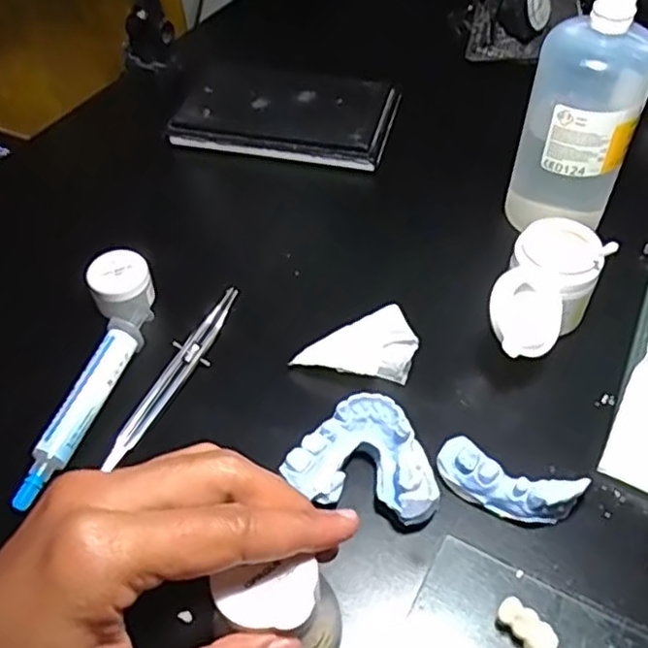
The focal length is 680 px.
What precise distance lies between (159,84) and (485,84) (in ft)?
0.898

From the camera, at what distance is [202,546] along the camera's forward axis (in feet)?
0.679

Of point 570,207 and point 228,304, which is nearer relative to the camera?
point 228,304

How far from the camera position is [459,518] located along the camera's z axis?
30.8 centimetres

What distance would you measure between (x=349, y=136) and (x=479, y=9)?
199mm

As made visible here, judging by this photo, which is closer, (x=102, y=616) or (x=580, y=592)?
(x=102, y=616)

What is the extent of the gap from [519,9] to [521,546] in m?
0.397

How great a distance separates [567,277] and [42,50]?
549 millimetres

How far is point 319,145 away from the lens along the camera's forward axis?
47.0 centimetres

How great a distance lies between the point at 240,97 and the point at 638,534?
0.378 meters

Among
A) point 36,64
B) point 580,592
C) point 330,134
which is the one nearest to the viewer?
point 580,592

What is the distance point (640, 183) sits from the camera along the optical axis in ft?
1.766

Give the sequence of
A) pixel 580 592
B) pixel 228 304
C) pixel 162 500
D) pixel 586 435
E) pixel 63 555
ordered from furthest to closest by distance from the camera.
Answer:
1. pixel 228 304
2. pixel 586 435
3. pixel 580 592
4. pixel 162 500
5. pixel 63 555

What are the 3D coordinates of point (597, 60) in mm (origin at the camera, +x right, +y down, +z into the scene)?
(141, -136, 353)

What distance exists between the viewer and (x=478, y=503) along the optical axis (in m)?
0.310

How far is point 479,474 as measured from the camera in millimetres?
305

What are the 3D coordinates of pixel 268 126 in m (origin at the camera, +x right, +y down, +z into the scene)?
(-0.039, -0.138, 0.479)

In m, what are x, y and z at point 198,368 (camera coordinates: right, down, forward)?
(-0.067, 0.023, 0.364)

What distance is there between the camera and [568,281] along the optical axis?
0.342 m

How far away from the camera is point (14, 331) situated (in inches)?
28.54

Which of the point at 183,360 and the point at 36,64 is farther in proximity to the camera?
the point at 36,64

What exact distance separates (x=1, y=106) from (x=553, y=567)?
2.206 ft

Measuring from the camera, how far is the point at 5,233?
632 millimetres
